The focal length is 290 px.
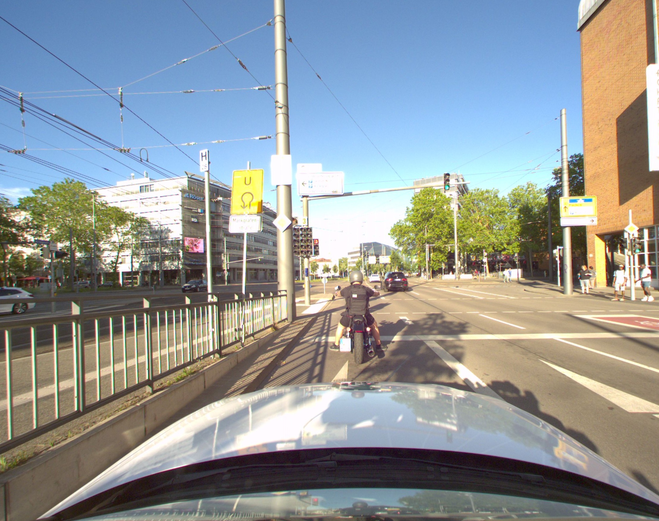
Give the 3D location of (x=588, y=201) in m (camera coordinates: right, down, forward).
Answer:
(16.14, -3.63, 16.79)

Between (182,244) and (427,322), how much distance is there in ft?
224

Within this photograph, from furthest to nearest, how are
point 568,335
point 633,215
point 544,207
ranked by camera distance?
point 544,207, point 633,215, point 568,335

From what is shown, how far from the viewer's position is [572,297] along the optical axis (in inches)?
617

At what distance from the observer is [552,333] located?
6603 mm

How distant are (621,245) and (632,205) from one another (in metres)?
6.01

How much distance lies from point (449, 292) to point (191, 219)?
63.2 metres

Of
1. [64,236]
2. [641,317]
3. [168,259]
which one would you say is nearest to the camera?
[641,317]

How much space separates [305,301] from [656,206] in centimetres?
2092

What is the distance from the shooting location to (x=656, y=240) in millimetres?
15448

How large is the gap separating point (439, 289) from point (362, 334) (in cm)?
2208

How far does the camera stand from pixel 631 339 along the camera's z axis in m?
5.77

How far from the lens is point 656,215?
50.2 ft

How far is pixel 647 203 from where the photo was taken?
15.8 metres

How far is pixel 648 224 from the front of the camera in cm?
1577

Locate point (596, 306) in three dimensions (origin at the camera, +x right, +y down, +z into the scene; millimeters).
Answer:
(11445, 1937, 11340)

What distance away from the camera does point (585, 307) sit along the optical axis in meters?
11.3

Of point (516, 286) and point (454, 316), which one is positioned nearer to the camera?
point (454, 316)

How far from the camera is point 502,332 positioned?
6.91 m

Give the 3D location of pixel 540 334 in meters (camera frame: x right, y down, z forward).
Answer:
(5.15, 1.78, 6.53)

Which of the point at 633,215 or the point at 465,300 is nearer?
the point at 465,300

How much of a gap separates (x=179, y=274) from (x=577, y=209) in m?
70.6

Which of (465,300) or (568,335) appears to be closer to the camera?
(568,335)
